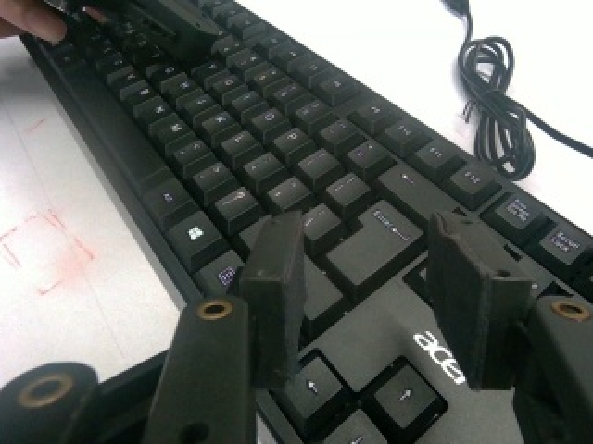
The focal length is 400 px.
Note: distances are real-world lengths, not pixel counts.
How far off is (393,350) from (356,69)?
184mm

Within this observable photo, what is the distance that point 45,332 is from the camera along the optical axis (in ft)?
0.519

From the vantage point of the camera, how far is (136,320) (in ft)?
0.515

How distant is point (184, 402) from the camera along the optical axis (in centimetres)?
5.3

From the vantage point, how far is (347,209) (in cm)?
15.3

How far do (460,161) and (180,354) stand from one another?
14.1 centimetres

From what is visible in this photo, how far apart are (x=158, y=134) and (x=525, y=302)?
17.2 centimetres

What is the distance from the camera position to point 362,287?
0.135 meters

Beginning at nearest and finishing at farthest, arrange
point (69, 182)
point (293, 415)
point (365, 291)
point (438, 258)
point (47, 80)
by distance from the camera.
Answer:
point (438, 258)
point (293, 415)
point (365, 291)
point (69, 182)
point (47, 80)

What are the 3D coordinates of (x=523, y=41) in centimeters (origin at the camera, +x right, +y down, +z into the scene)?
(15.1, -12.1, 25.4)

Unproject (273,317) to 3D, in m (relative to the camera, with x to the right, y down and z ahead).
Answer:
(-0.004, 0.017, 0.074)

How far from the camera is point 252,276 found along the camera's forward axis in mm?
74

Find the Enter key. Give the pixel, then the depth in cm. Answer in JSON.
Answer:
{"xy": [382, 243], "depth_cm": 14.2}

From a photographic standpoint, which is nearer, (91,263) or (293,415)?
(293,415)

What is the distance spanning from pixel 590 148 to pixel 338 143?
3.79 inches

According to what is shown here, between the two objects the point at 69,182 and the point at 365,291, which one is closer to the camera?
the point at 365,291

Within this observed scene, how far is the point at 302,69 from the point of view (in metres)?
0.211

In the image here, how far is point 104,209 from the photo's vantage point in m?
0.194
